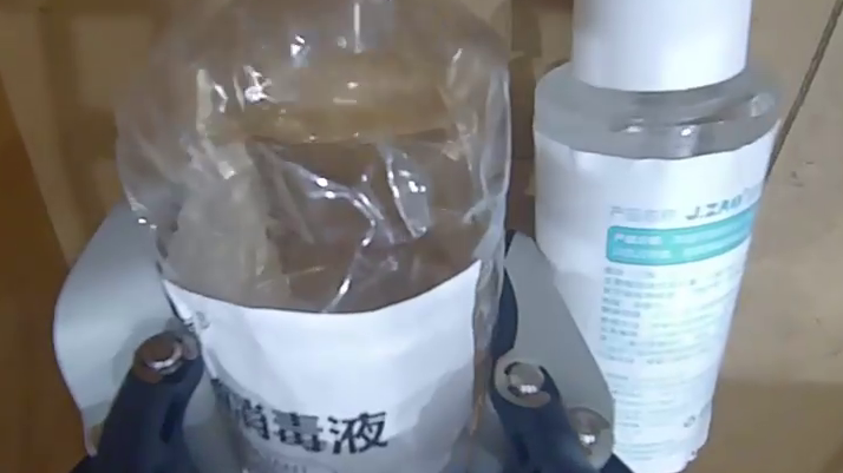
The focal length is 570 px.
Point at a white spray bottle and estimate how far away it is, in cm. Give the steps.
Location: (655, 131)
Edge pixels: (542, 81), (774, 130)
Span in pixels = √((774 − 542)² + (130 − 81)²) = 237 px
Real span ≈ 3.8 cm
Distance = focal length × real span ÷ span in pixels = 570 × 3.8 ÷ 237 = 9.1 cm
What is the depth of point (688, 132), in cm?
8.7
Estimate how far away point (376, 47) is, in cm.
7.1
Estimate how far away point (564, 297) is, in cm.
10.9
